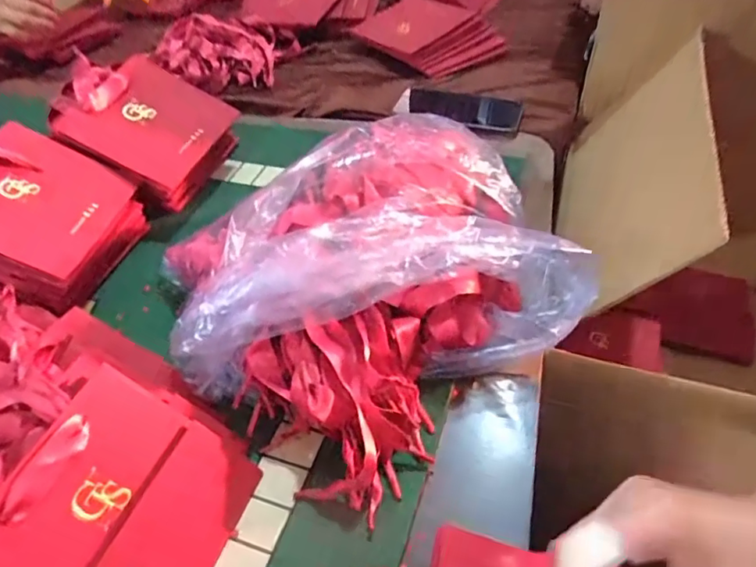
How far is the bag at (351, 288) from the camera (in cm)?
46.7
